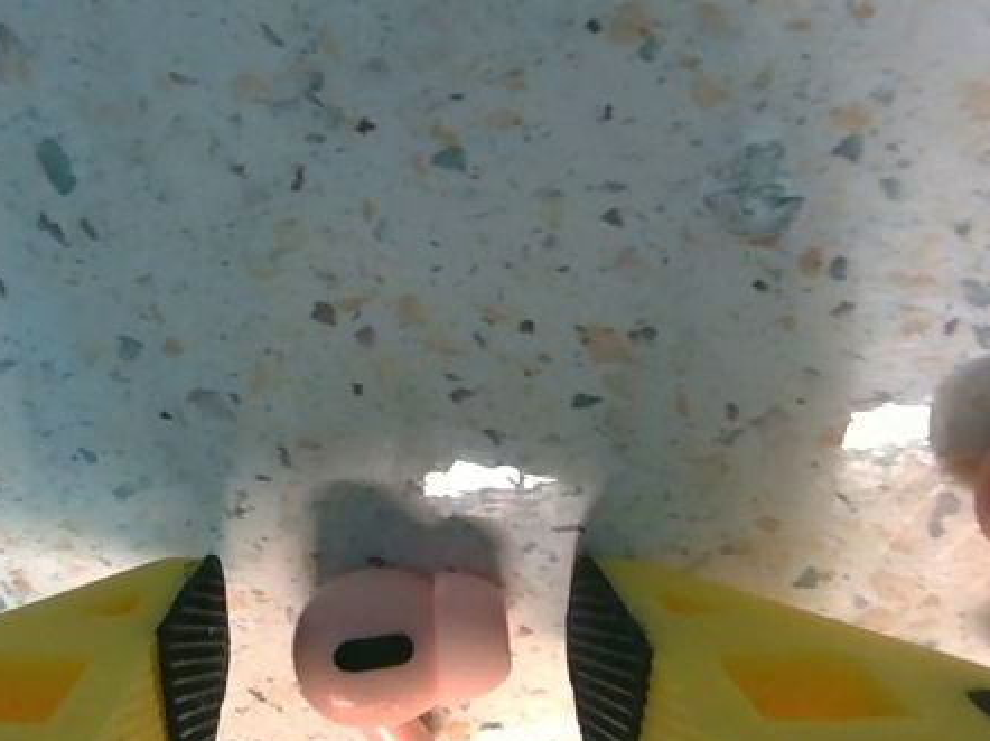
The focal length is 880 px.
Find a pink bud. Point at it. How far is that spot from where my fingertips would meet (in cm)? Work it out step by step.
Where the fingertips would meet: pixel (396, 603), depth ≈ 9.3 cm
Pink bud: pixel (393, 645), depth ≈ 8.5 cm
Forward = object depth - fingertip depth = 8.5 - 9.3 = -0.8 cm
Right of the fingertips ≈ -0.1 cm
Down from the fingertips ≈ 0.1 cm
Straight-line distance = sqrt(forward^2 + right^2 + down^2) = sqrt((-0.8)^2 + (-0.1)^2 + 0.1^2) = 0.8 cm
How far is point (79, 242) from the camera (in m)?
0.087
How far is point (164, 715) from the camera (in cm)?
7.2
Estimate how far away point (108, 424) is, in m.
0.095
